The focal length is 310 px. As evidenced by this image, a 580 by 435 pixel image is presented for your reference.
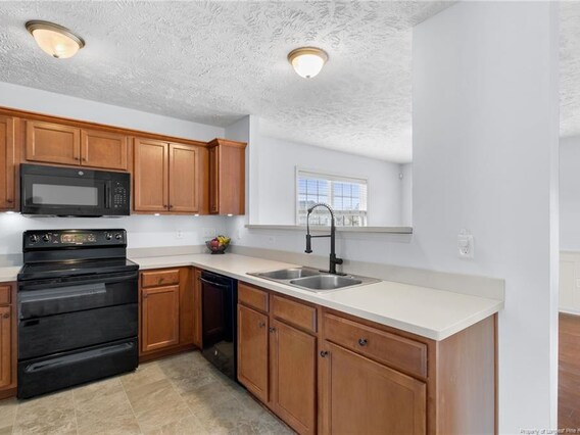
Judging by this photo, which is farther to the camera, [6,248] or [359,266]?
[6,248]

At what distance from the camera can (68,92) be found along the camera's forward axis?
3015 mm

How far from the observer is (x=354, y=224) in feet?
19.4

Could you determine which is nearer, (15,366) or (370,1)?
(370,1)

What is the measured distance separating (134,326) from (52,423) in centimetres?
79

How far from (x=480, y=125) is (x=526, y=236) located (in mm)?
610

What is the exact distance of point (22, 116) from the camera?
104 inches

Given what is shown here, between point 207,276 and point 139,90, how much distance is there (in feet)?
5.94

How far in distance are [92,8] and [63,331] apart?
7.27 ft

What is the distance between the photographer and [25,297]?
2314 millimetres

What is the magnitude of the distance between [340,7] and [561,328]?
14.0 feet

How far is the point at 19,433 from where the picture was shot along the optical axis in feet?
6.50

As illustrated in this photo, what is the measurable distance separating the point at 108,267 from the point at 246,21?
215 cm

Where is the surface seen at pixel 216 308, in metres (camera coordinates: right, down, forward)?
(-0.60, 0.76, 2.62)

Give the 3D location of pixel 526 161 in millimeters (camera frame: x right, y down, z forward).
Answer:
(1124, -264, 1450)

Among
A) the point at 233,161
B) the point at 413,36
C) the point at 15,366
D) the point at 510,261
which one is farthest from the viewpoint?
the point at 233,161

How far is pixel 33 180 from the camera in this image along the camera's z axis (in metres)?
2.60

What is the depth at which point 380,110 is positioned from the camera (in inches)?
135

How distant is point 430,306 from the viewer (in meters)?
1.43

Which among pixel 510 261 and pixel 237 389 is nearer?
pixel 510 261

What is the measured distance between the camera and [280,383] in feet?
6.38

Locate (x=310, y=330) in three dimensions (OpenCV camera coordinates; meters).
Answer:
(0.12, 0.62, 1.72)

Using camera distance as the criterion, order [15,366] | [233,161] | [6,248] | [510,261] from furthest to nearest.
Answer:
[233,161]
[6,248]
[15,366]
[510,261]
